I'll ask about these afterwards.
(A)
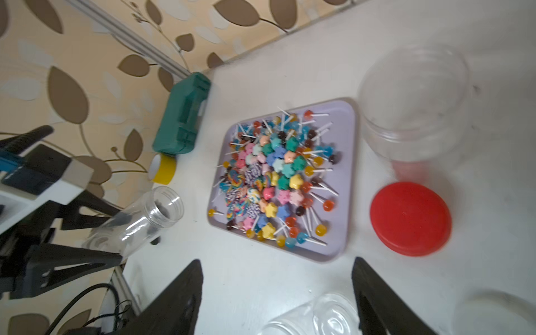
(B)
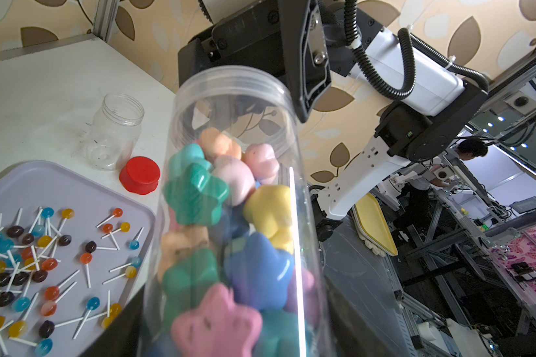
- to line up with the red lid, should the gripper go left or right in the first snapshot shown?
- Right.
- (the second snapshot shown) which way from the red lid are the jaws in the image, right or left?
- Right.
